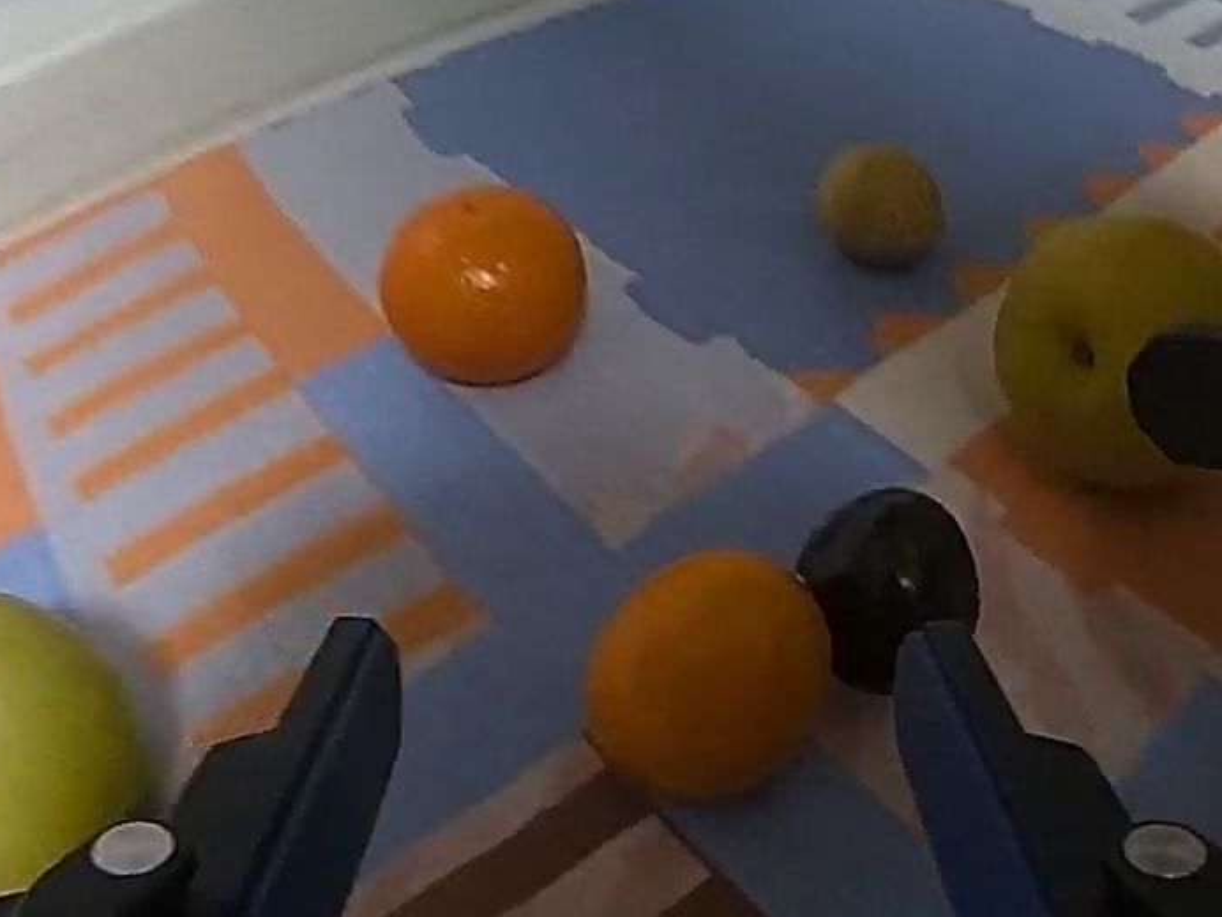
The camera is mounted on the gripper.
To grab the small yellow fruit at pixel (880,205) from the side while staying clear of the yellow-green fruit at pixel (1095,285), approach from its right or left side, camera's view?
left
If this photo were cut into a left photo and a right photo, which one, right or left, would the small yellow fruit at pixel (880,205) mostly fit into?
right
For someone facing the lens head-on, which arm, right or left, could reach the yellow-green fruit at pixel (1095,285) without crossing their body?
left
